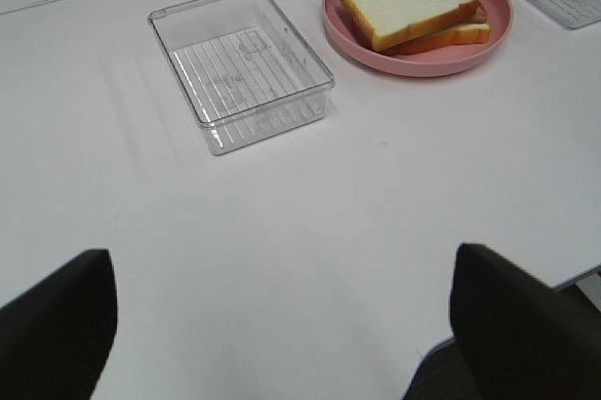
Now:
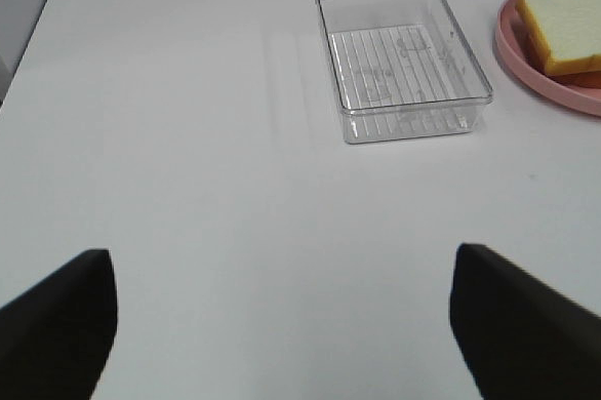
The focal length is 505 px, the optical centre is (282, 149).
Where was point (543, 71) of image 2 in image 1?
[371, 48]
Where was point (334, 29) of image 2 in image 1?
[175, 46]
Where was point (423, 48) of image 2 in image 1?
[264, 48]
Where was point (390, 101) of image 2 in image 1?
[245, 104]
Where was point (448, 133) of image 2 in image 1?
[305, 123]
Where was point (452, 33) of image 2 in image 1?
[286, 29]
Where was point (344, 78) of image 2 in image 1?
[196, 92]
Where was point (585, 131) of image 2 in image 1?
[418, 93]
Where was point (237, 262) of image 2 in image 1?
[130, 306]
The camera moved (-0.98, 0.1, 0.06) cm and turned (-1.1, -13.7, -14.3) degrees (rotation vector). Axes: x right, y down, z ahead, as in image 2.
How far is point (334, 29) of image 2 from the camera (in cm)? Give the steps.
Match in image 1: (175, 46)
Lens distortion: small
With the camera's turn undone = (175, 46) rotated by (1.1, 13.7, 14.3) degrees = (325, 29)
Disparity in x = 325 - 334 = -9 px, too small to triangulate
Estimated depth ≈ 59.0 cm
